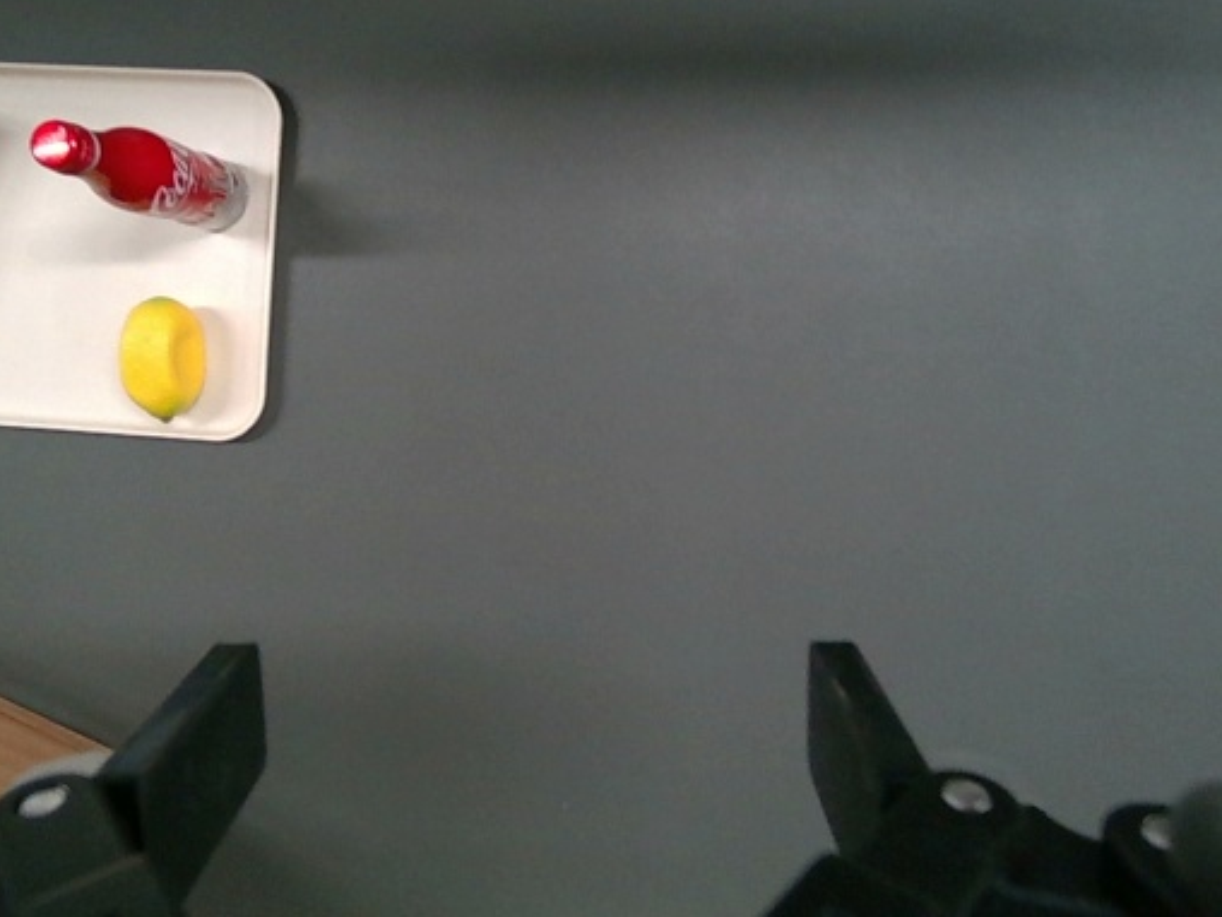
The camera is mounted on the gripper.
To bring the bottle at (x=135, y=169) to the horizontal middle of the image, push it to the right.
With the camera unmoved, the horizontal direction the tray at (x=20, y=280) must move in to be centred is right.
